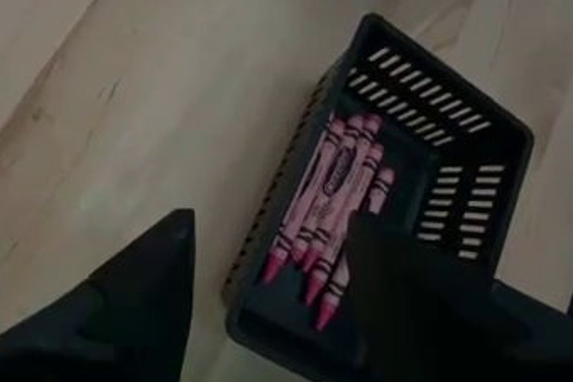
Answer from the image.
Determine whether the black basket located at (x=455, y=142) must move left or right to become horizontally centred in the image.
left

When the black basket located at (x=455, y=142) is moved to the magenta-red crayon located at (x=335, y=169), does it go right or left in the photo?
left

Determine whether a 13 inches forward translation of the gripper moves the fingertips beyond the point level with the magenta-red crayon located at (x=335, y=169). (Y/N)
Y

Is the red crayon located at (x=384, y=180) offset to the left relative to the end effector? (Y/N)
N

Does forward motion of 5 inches put the gripper's fingertips on the far side of the point level with the red crayon located at (x=384, y=180)? (Y/N)
N

Is a 5.4 inches forward movement of the gripper going to overshoot the black basket located at (x=455, y=142) with the fingertips? (Y/N)
N

